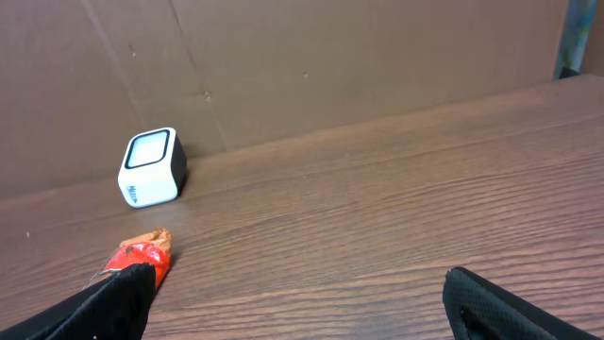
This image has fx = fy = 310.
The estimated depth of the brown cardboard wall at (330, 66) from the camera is 577 millimetres.
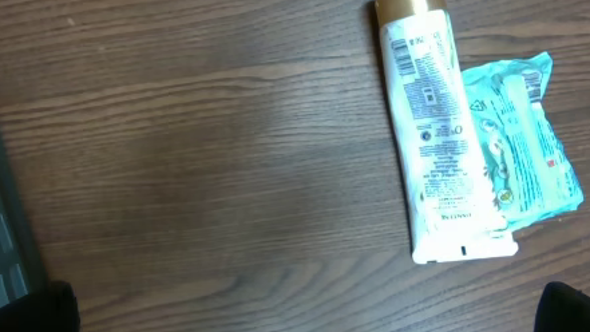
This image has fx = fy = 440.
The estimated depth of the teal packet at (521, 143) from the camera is 316 millimetres.
